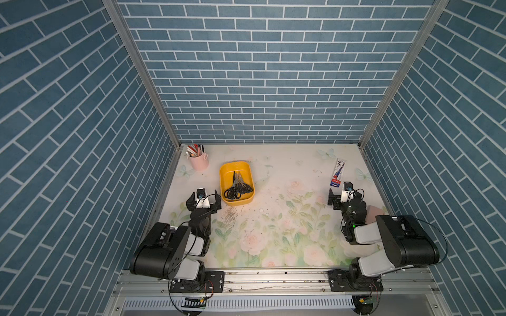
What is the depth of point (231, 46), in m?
0.829
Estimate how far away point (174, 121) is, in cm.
113.0
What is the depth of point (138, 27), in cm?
77.6
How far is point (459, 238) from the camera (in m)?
0.659
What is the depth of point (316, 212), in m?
0.942
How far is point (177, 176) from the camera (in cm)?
108.1
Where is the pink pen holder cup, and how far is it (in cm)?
(199, 162), 106.3 cm
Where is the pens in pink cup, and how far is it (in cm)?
(195, 150), 106.3 cm
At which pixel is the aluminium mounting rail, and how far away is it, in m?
(407, 280), 0.776 m
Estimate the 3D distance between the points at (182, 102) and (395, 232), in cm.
106.4
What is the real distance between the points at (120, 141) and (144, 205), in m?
0.331
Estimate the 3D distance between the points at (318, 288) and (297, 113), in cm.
83.6
